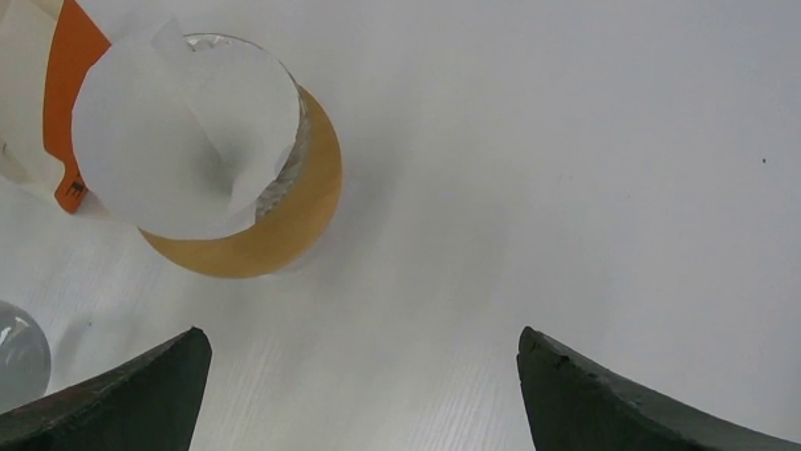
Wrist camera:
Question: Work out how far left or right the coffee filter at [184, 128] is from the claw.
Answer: left by 9.3 cm

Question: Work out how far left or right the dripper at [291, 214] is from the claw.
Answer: left by 4.1 cm

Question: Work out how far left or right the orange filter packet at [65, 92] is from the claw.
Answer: left by 20.0 cm

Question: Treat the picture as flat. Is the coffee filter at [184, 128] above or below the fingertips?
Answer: above

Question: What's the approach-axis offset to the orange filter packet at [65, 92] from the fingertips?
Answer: 22.8 cm

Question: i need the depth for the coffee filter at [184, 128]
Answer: 26.2 cm

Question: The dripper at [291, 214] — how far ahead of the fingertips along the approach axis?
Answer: 12.1 cm

